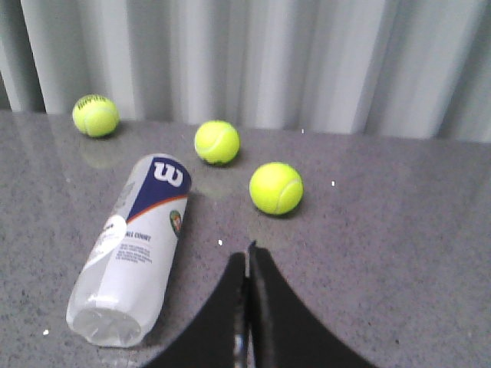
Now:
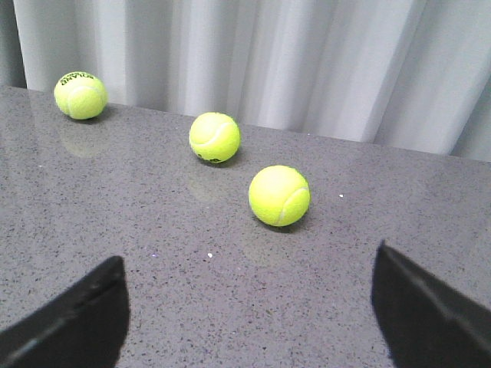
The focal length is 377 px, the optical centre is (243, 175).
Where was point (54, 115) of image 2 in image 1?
[73, 135]
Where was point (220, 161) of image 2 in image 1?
[223, 163]
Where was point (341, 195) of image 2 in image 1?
[332, 183]
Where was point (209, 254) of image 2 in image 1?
[220, 242]
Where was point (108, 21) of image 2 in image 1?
[114, 47]
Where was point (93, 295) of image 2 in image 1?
on the gripper
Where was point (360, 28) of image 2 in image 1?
[339, 32]
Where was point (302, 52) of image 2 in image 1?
[289, 58]
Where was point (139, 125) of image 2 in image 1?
[149, 136]
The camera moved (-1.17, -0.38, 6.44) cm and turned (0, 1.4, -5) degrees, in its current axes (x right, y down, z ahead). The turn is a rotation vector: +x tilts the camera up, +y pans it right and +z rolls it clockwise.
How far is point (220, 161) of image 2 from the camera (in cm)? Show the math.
Same point in image 1: (223, 163)
Lens distortion: small
Without the rotation = (223, 163) rotated by (0, -1.4, 5) degrees = (215, 161)
Shift in x = 215 - 220 = -5 px, too small to triangulate
Estimated depth ~ 50.2 cm
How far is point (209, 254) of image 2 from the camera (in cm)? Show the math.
Same point in image 1: (220, 242)
Lens distortion: small
Without the rotation = (220, 242) rotated by (0, -1.4, 5) degrees = (205, 239)
Shift in y = 239 - 254 = -15 px
Pixels from centre = 239 - 175 = 64 px
Depth = (focal length * move down - pixels from centre * move ahead) / shift = (377 * (-0.38) - 64 * 6.44) / (-15) = (-143.26 - 412.16) / (-15) = -555.42 / (-15) = 37.0 cm
